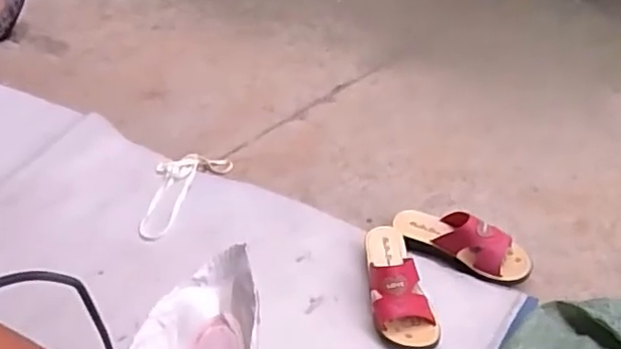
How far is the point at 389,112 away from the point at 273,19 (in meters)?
0.634

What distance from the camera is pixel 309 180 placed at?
1.193 meters

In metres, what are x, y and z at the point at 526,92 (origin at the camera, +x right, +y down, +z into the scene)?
(0.503, -0.190, 1.405)

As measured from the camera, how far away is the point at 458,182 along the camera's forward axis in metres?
1.128

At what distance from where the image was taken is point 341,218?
3.655 ft

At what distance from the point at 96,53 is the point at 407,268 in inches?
46.78

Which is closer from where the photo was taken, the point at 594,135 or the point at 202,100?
the point at 594,135

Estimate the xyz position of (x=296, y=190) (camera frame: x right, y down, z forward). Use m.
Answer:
(-0.027, 0.030, 1.182)

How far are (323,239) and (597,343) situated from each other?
44.0 centimetres

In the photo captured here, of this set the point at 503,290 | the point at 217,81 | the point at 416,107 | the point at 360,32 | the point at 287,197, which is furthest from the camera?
the point at 360,32

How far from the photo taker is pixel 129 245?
3.634 feet

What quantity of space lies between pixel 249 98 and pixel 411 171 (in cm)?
47.8

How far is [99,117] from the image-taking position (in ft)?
4.509

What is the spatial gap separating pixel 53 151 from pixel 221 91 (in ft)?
1.325

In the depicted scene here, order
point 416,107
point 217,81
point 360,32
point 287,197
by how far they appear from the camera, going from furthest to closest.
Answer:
point 360,32
point 217,81
point 416,107
point 287,197

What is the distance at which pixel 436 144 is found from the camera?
4.157 ft

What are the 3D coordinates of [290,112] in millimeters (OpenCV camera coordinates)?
(-46, -141, 1387)

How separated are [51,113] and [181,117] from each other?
34.9cm

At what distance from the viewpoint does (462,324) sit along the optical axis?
0.898 metres

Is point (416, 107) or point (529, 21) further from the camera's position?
point (529, 21)

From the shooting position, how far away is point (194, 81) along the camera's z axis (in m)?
1.521

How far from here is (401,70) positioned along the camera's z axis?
4.916 feet

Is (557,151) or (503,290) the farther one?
(557,151)
